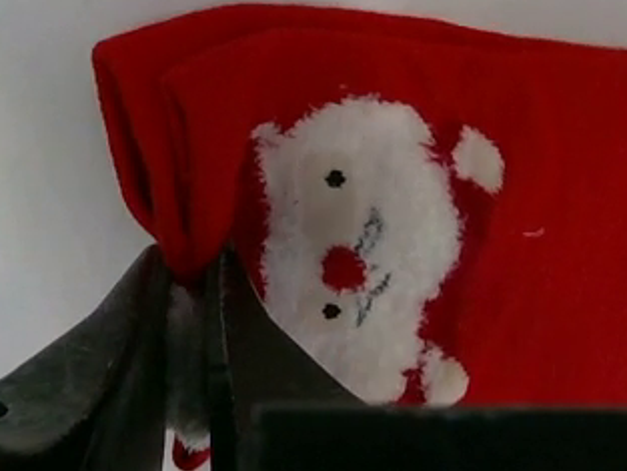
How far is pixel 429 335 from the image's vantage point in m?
0.16

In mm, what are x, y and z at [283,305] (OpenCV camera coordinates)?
(-6, 13, 150)

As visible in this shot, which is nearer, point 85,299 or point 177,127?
point 177,127

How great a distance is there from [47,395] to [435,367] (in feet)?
0.32

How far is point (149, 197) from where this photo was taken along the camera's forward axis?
0.14 metres

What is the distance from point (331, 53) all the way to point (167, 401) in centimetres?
6.5

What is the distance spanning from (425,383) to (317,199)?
0.04m

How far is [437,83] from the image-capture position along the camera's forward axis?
5.46 inches

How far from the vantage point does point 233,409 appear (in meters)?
0.08

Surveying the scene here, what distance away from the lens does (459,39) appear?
0.460 ft

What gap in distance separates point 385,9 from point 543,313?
0.07 m

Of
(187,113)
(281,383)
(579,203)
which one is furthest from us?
(579,203)

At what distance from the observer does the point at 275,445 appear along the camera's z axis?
1.37 inches

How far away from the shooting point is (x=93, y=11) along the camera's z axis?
13.1 centimetres

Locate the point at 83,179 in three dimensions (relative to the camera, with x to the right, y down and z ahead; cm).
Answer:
(-4.4, -1.1, 14.5)

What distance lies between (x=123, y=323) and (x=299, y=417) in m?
0.07

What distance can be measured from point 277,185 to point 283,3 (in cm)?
3.2

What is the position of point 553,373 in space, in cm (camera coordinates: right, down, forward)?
(4.7, 2.7, 16.4)

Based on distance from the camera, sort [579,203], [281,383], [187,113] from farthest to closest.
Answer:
[579,203]
[187,113]
[281,383]

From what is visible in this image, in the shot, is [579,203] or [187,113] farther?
[579,203]

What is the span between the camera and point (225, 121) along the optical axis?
5.23 inches

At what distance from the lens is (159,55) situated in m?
0.13

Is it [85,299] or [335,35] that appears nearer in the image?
[335,35]
